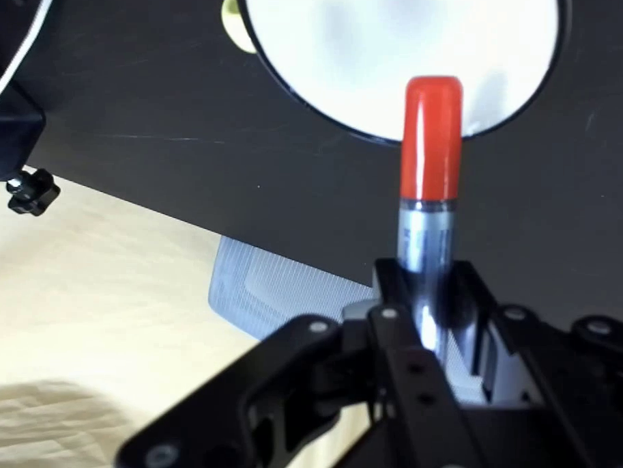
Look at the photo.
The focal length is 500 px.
Q1. Let me know the depth of the marker at pixel (432, 141).
A1. 147 mm

Q2. Seen from the camera, which is farther off, point (361, 402) or point (467, 436)?
A2. point (361, 402)

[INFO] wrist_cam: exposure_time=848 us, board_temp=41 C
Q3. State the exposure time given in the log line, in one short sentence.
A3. The exposure time is 848 us.

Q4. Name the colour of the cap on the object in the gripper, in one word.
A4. Red

Q5. Which of these is closer to the viewer: the point at pixel (334, 44) or point (513, 71)?
A5. point (513, 71)

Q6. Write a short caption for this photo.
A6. Gripper holding a capped marker

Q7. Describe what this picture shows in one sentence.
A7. A black robotic gripper holds a marker-like object with a red cap above a dark surface, with a round white object with a dark rim near the top and pale cloth at the lower left.

